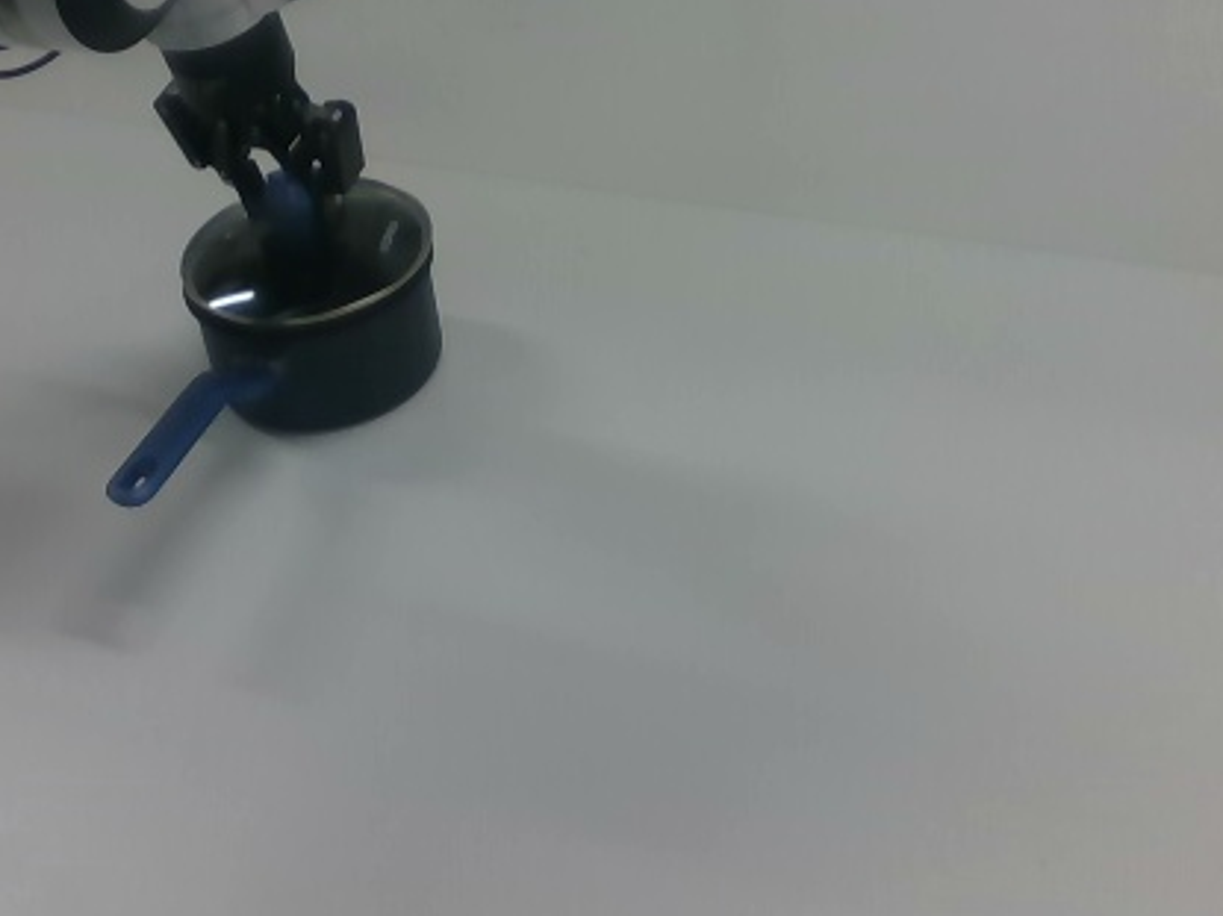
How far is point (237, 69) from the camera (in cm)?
105.9
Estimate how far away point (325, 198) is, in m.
1.149
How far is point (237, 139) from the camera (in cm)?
113.8
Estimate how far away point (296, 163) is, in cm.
112.1
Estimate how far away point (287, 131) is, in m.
1.107
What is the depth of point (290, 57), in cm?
109.0
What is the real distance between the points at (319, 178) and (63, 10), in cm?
26.4
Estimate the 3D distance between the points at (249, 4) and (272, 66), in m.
0.054
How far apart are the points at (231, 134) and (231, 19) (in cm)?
11.8
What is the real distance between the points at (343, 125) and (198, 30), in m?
0.115
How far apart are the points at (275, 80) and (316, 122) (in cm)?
3.7
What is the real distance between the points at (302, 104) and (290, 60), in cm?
2.9
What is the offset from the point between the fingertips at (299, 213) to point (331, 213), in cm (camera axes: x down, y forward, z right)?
0.1, -3.2, 2.4
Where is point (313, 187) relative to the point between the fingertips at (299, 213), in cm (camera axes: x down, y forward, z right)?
-1.5, -5.5, 1.5
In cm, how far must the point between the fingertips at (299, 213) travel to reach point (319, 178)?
6.3
